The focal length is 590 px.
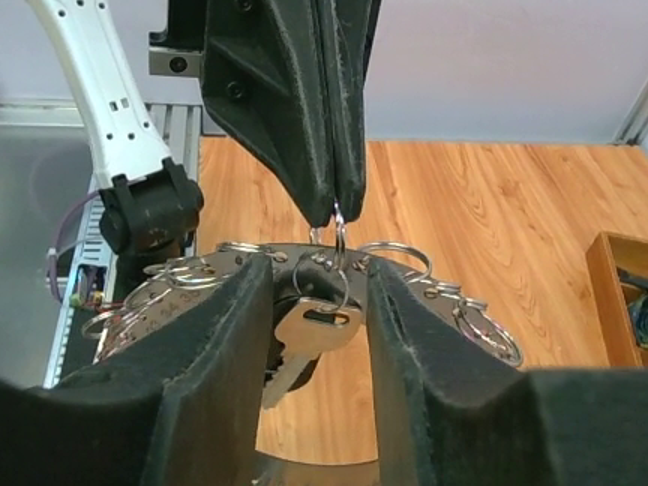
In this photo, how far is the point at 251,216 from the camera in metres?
0.73

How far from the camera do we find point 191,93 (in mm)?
845

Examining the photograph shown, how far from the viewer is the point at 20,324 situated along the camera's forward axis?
0.59 metres

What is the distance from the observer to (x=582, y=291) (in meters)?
0.71

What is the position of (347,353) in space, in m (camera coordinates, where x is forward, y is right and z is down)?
(0.616, 0.025, 0.113)

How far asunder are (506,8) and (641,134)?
36.7 centimetres

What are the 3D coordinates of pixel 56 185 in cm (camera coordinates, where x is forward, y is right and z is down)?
(72.2, -32.9, -7.2)

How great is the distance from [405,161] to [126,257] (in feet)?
1.39

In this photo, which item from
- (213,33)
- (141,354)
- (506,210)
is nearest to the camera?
(141,354)

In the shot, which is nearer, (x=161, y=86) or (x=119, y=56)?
(x=119, y=56)

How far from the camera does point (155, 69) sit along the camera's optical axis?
0.20m

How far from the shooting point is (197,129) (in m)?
0.82

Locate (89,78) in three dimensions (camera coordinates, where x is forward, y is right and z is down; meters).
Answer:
(0.494, -0.201, -0.141)

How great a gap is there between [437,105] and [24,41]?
0.59 m

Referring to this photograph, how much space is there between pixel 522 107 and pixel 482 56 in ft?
0.43

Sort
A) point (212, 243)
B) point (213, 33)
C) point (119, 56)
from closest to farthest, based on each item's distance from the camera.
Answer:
point (213, 33) → point (119, 56) → point (212, 243)

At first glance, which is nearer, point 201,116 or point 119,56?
point 119,56

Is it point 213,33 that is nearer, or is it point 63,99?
point 213,33

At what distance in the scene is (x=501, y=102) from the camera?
0.91 metres

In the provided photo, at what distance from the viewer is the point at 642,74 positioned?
901 mm

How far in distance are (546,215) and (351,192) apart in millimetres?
713

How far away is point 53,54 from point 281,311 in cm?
74.6

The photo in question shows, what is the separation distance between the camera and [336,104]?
0.15 metres
